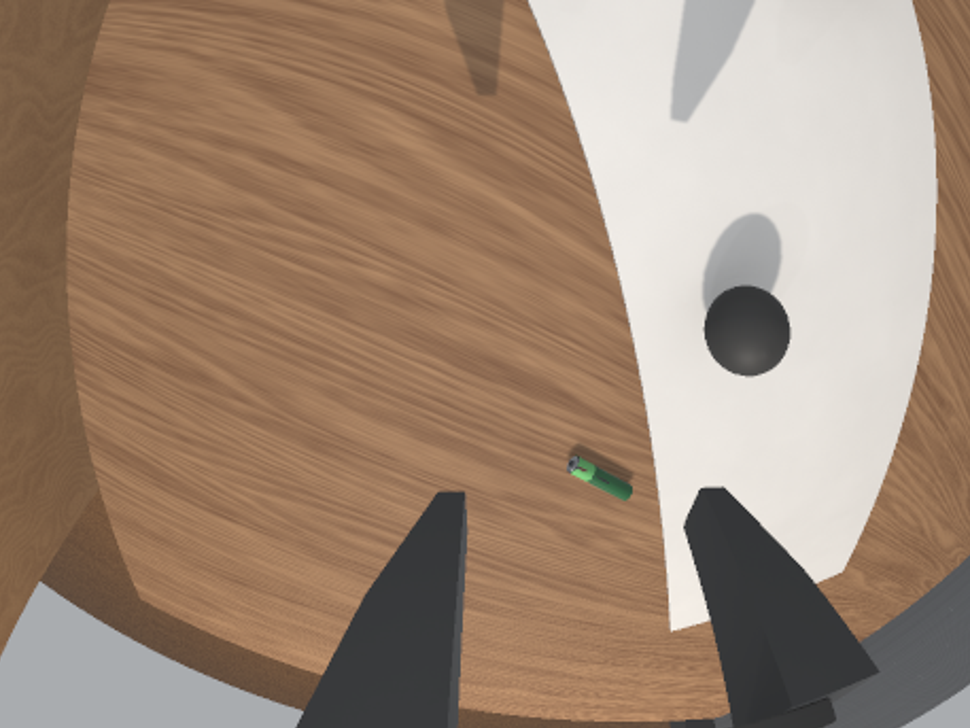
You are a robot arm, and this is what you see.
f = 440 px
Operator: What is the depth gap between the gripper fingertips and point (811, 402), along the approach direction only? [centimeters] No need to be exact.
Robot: 10 centimeters.
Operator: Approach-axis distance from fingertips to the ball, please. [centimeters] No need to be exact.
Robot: 7 centimeters.
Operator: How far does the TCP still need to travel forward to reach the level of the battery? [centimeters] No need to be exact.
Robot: 9 centimeters.
